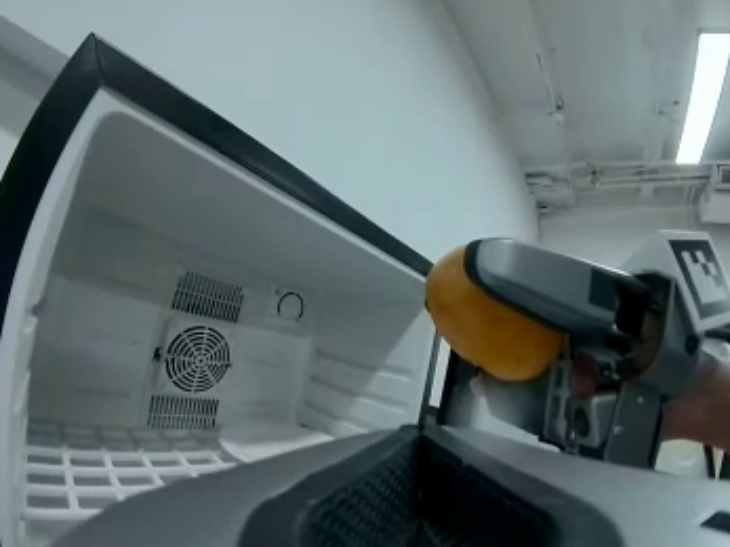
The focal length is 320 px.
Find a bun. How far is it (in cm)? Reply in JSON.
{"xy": [487, 314], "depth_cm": 15.8}
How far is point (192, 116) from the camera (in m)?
0.146
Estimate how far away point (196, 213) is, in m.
0.239
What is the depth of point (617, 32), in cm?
152.5
